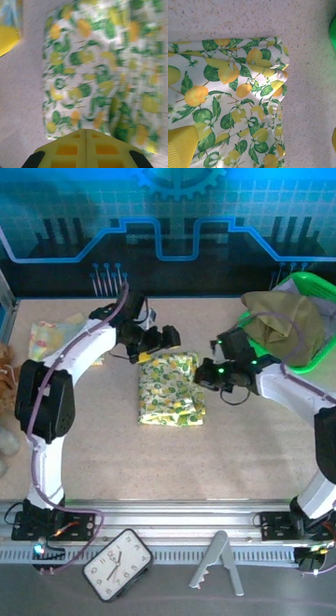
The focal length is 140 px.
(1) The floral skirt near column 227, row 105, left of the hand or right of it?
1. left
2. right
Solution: 1. left
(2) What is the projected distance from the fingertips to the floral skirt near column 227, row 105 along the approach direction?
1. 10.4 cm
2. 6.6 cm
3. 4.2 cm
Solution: 2. 6.6 cm
